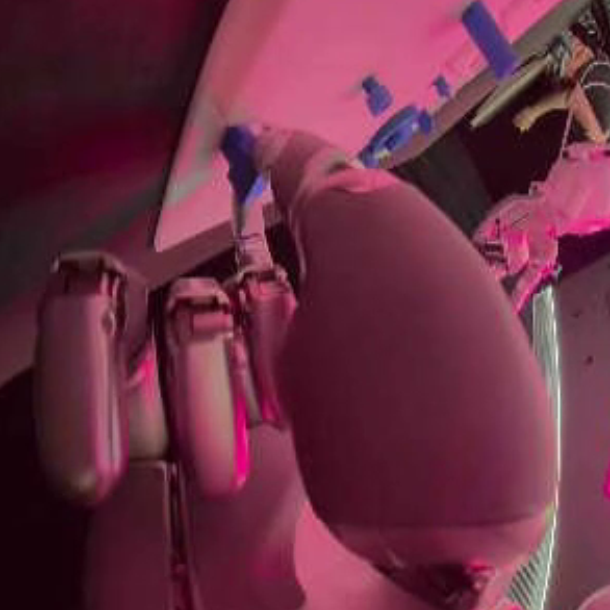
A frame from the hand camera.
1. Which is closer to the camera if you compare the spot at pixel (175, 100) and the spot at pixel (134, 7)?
The spot at pixel (134, 7)
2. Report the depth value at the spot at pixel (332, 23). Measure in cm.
7 cm
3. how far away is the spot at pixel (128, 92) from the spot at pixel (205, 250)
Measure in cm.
21 cm
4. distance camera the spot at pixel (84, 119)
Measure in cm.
7 cm
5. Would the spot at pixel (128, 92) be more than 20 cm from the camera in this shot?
No
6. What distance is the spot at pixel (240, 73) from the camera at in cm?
8 cm
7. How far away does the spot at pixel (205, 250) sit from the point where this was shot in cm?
28 cm
